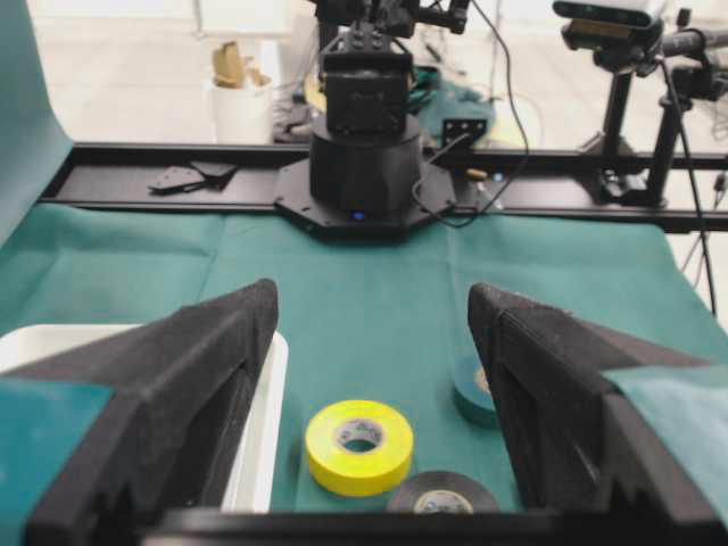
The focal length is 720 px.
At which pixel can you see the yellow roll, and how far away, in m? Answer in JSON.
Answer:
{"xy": [361, 445], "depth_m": 0.522}

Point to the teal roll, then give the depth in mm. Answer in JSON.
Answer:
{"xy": [469, 390], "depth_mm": 553}

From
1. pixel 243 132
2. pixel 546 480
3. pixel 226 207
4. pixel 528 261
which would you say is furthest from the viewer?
pixel 243 132

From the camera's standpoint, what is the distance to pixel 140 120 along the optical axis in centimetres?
318.1

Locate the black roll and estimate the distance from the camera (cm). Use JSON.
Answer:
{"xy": [443, 495], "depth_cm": 46.7}

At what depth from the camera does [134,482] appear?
0.092 m

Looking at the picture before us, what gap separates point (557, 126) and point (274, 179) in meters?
2.353

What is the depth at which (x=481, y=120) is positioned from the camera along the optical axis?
38.59 inches

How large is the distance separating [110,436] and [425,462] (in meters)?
0.444

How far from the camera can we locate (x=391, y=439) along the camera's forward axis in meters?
0.504

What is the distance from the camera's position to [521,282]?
28.50 inches

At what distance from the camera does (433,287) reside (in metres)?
0.712

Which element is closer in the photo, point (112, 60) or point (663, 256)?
point (663, 256)

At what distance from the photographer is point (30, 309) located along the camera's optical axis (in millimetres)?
675

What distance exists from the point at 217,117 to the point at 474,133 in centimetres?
220.8

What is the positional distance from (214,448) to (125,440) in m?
0.043

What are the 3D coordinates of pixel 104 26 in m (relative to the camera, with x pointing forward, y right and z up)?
(4.491, -1.544, 1.501)

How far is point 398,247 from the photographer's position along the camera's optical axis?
78.2 cm

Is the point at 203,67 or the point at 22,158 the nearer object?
the point at 22,158

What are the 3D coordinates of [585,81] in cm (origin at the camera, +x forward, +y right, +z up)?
(358.5, 115.6, 92.5)
